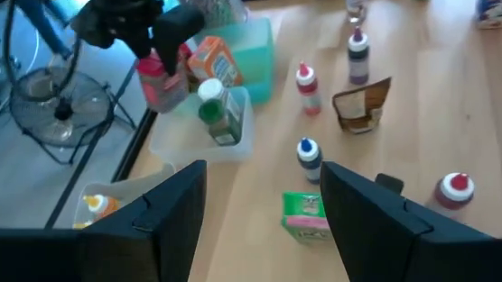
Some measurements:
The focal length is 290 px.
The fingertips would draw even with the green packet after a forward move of 17.0 centimeters.
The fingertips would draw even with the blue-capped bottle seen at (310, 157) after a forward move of 25.9 centimeters.
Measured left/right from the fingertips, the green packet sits 6.5 centimeters to the right.
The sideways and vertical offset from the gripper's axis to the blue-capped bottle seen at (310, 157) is 9.0 centimeters to the right and 12.3 centimeters down.
